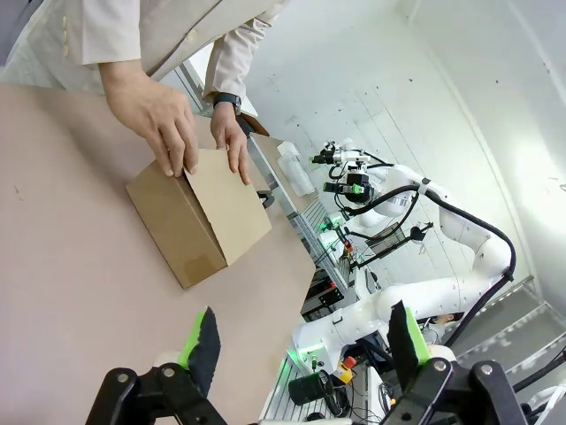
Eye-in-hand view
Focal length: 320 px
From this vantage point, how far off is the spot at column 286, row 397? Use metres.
Approximately 0.775 metres
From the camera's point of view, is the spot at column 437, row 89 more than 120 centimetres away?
Yes
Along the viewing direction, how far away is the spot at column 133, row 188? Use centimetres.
Approximately 44.2 centimetres
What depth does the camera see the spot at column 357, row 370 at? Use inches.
Approximately 48.0 inches
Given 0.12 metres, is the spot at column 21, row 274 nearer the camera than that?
No
